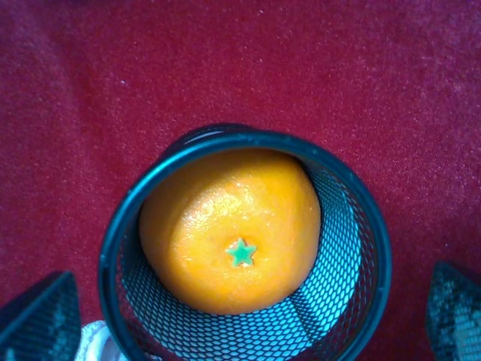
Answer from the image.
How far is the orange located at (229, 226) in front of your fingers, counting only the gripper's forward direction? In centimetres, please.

4.6

